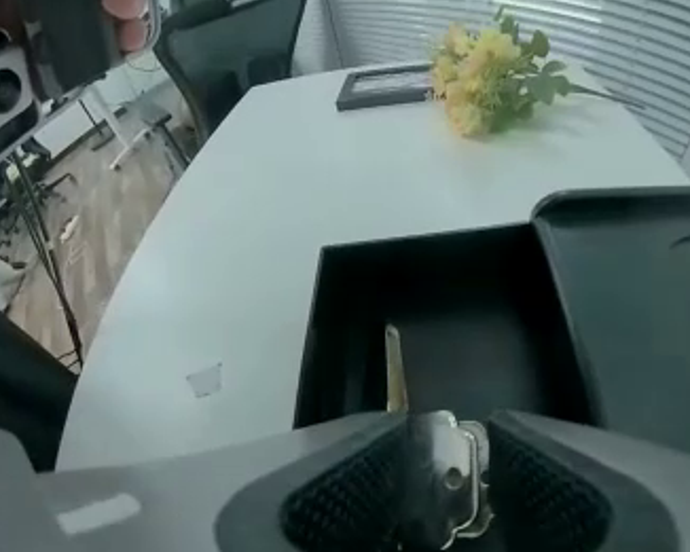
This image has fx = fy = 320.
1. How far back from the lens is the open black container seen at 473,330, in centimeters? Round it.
19
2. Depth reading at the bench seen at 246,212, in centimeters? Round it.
34
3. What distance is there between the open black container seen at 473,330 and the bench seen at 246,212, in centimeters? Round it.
26
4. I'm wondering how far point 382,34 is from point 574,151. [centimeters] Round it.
84
